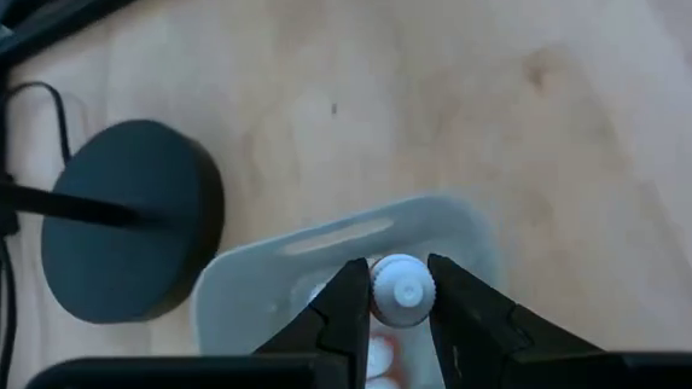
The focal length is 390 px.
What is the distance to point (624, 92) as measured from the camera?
0.208m

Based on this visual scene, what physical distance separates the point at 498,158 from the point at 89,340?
323mm

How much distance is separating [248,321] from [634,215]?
0.209 meters

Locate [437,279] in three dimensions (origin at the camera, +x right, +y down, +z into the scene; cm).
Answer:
(2.2, 2.0, 9.1)

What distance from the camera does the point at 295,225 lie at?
0.261m

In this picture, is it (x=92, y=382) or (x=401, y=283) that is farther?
(x=401, y=283)

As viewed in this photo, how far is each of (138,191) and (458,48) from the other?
240 millimetres

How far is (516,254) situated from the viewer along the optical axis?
20.9 centimetres

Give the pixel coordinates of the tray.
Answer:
(452, 225)

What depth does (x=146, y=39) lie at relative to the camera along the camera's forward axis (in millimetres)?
356

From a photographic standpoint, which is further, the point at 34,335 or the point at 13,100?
the point at 13,100

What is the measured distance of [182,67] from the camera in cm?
33.3

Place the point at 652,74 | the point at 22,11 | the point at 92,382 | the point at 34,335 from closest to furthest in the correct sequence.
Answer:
the point at 92,382, the point at 652,74, the point at 34,335, the point at 22,11

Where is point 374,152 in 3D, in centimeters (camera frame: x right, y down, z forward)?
(1.9, -2.7, 25.3)

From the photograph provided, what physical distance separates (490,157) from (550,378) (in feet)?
0.636

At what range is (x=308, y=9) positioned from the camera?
0.984 ft

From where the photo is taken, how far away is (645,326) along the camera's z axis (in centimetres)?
18.1

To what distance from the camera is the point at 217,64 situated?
0.319m

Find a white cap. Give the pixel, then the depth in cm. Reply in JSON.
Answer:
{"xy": [402, 291], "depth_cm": 8.7}
